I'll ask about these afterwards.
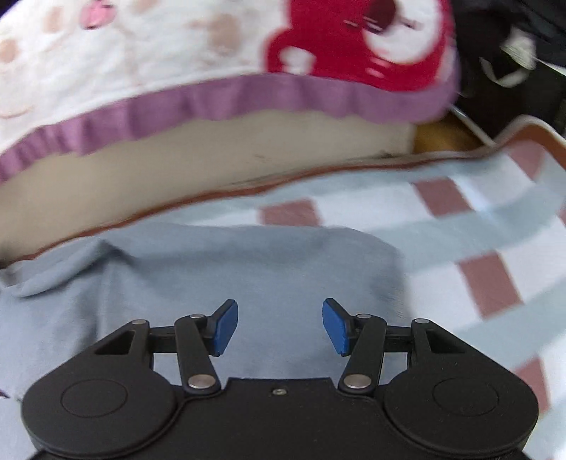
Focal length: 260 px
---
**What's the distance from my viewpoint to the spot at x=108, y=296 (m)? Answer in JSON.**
{"value_m": 0.257}

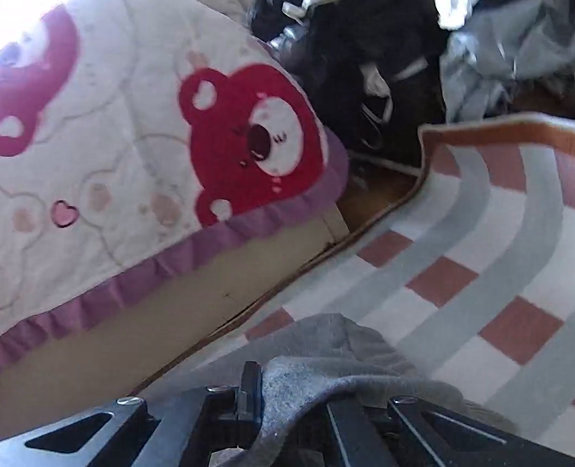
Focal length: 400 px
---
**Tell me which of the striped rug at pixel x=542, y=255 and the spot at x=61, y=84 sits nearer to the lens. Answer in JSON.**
{"value": "striped rug at pixel x=542, y=255"}

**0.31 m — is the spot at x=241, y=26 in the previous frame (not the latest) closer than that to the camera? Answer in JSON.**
{"value": true}

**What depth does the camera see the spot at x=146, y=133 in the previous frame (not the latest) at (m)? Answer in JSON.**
{"value_m": 0.224}

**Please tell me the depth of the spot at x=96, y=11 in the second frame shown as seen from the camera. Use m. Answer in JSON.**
{"value_m": 0.465}

